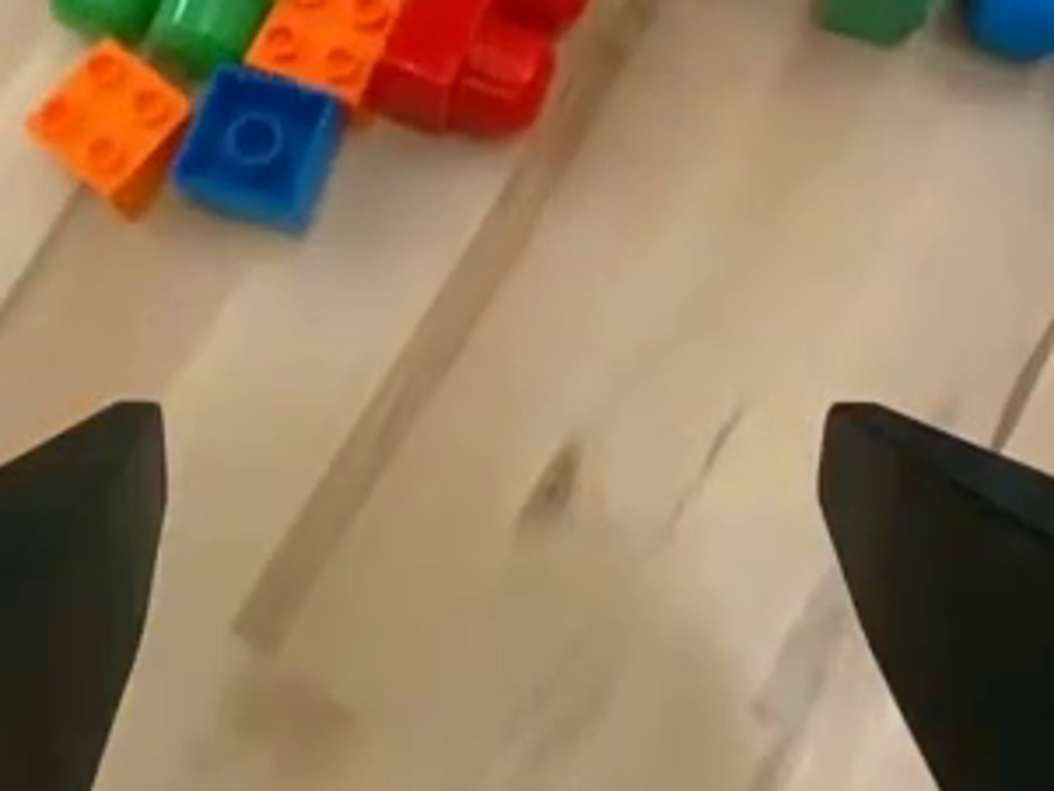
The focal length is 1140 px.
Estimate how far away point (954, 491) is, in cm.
8.4
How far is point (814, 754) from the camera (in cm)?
24.4
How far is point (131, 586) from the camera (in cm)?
9.7
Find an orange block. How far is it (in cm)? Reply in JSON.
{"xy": [110, 120], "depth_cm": 28.2}
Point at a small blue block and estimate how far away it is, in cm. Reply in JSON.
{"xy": [257, 155], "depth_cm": 27.7}
